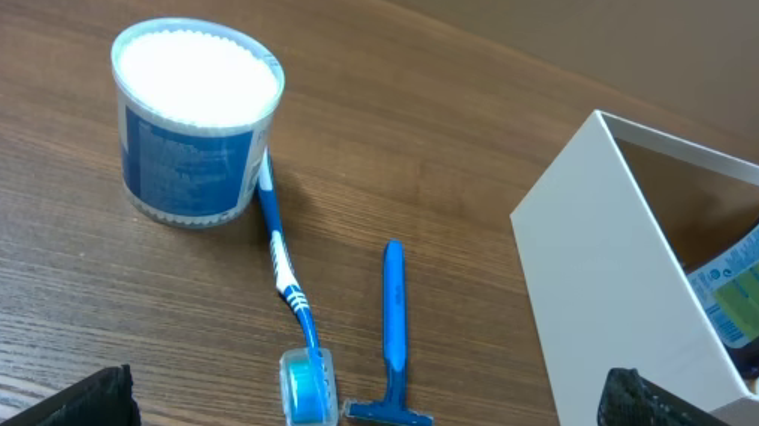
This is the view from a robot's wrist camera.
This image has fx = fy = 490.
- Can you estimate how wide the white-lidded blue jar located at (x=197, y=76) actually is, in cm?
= 6.9
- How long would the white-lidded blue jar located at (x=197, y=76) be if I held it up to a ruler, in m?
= 0.108
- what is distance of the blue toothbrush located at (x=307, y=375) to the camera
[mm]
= 227
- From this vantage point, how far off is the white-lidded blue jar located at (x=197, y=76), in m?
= 0.232
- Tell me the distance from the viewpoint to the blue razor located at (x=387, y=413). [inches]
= 9.0
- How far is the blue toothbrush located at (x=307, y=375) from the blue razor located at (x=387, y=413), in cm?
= 4.2
